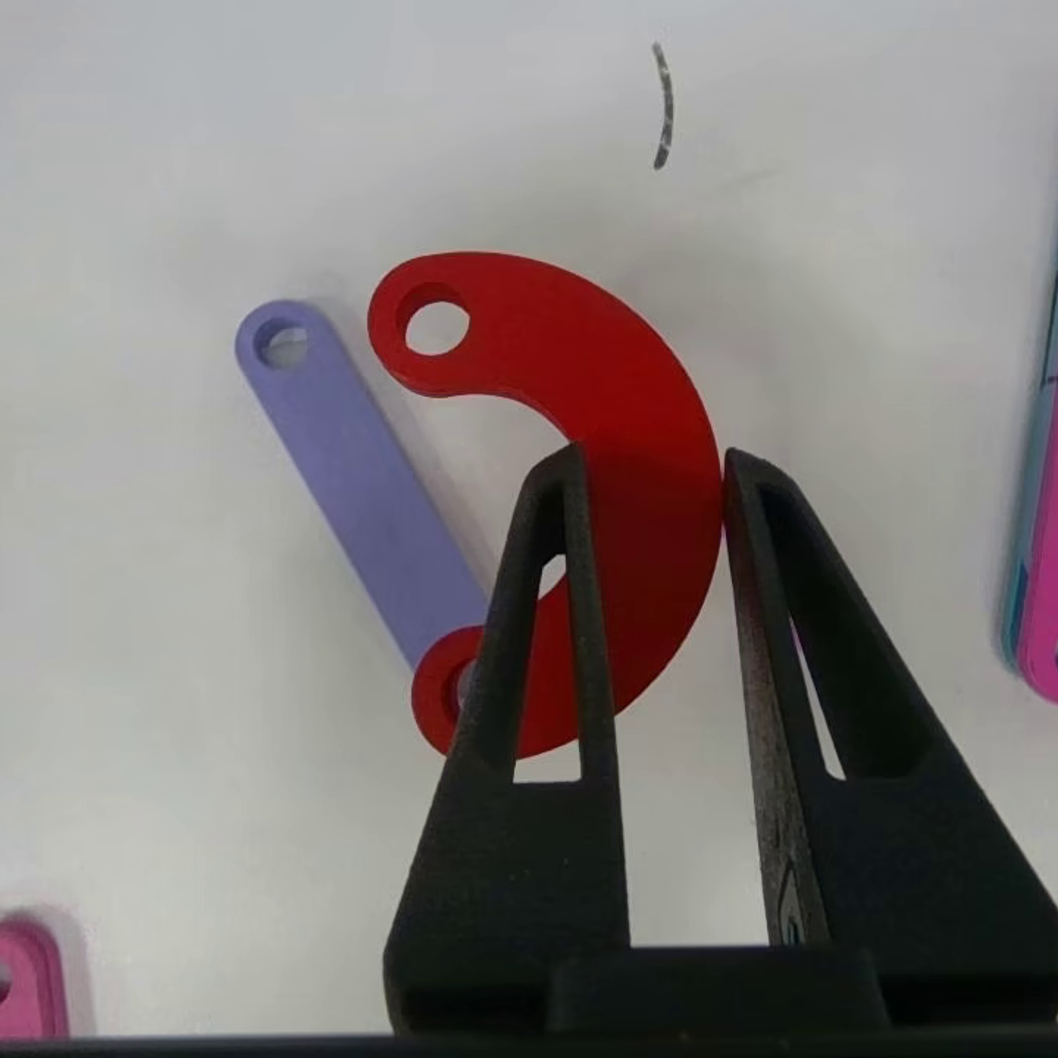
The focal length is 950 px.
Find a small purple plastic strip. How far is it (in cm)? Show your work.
Position in the image: (316, 398)
Endpoints: (263, 305), (448, 632)
Apparent size = √((448 - 263)² + (632 - 305)²) = 376 px
Physical size ≈ 7.2 cm
Depth = focal length · physical size / apparent size = 950 · 7.2 / 376 = 18.2 cm
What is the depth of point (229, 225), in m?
0.191
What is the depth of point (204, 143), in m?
0.193
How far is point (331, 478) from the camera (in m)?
0.177
